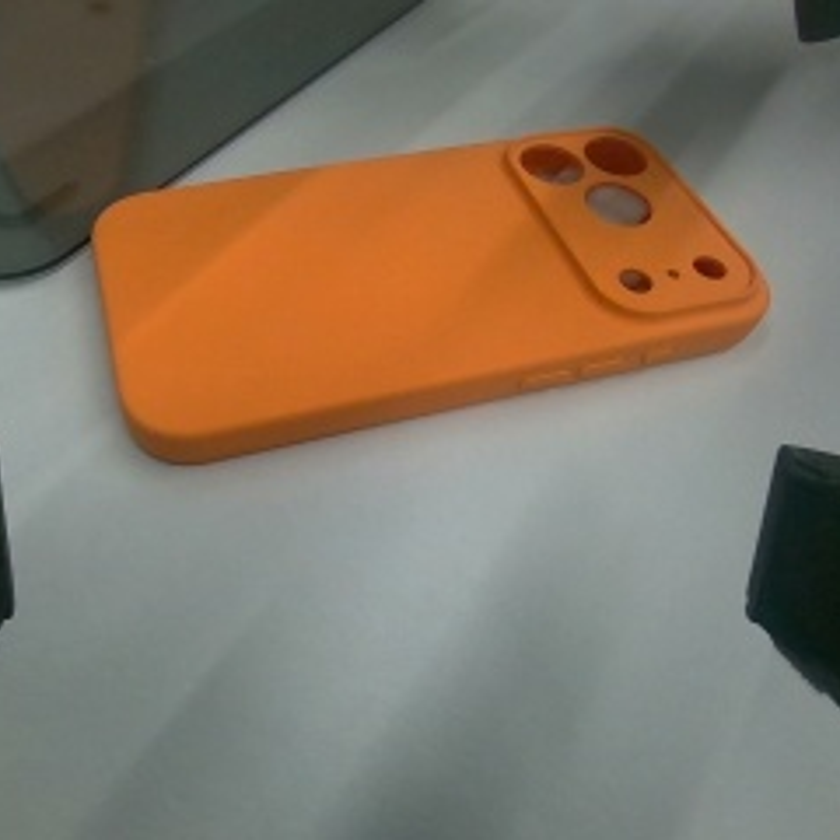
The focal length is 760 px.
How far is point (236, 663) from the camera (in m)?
0.14
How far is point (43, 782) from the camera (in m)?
0.12
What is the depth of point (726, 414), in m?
0.17
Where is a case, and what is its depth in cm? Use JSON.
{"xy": [393, 299], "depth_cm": 17.2}
